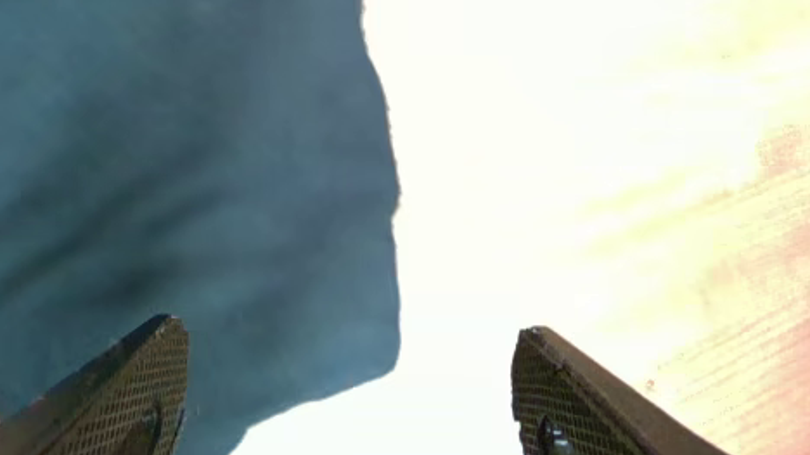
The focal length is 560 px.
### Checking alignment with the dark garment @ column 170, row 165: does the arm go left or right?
left

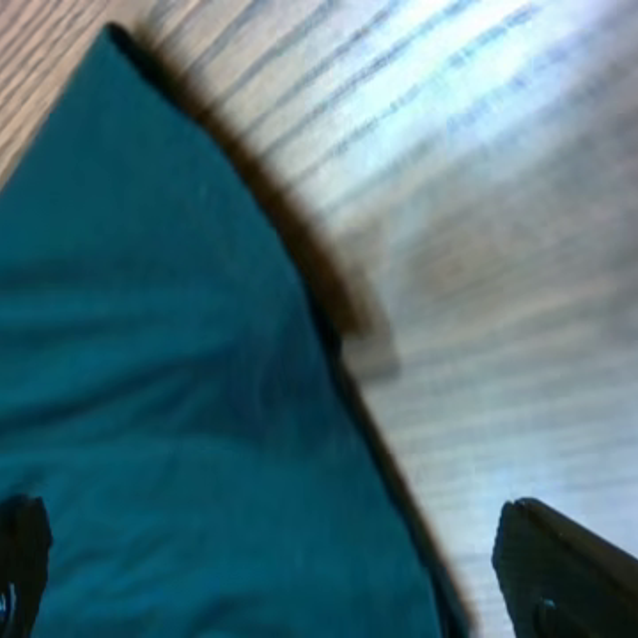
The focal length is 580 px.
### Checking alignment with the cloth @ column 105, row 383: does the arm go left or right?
left

